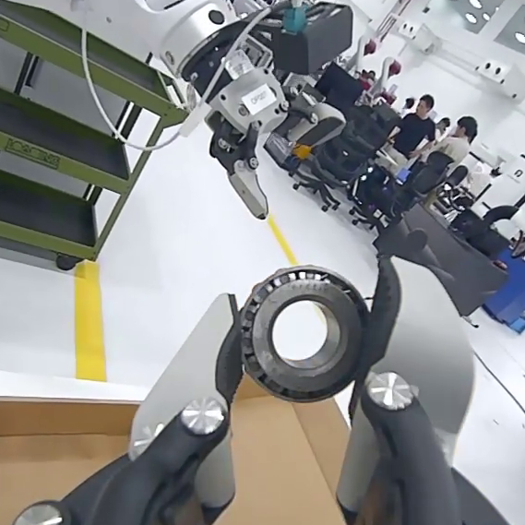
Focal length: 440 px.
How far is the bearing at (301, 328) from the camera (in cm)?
12.2
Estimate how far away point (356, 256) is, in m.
3.382
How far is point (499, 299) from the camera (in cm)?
395.7
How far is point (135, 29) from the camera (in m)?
0.374
